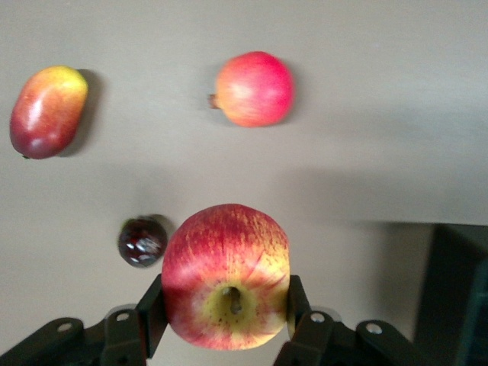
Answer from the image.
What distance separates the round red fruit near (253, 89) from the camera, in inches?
11 in
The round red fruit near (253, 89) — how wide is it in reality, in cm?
8 cm
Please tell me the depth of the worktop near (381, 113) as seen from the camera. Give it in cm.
33 cm
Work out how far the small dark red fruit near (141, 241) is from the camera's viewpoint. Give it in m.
0.35 m
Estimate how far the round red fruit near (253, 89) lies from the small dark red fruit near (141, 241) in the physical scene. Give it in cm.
22 cm
